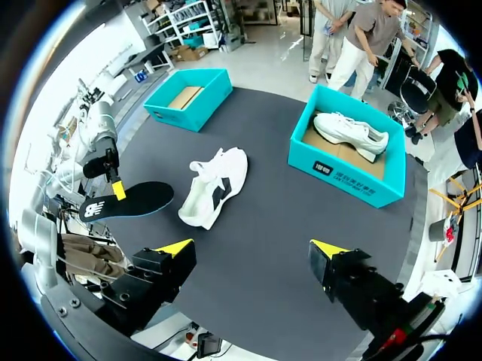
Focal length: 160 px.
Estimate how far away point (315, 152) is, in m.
0.377
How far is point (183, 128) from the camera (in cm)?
65.5
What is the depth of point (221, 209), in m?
0.502
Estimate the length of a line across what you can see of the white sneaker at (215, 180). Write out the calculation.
True span ~ 24.5 cm
Edges: (204, 227), (222, 151)
Span in the image = sqrt((222 - 204)**2 + (227 - 151)**2) = 78 px
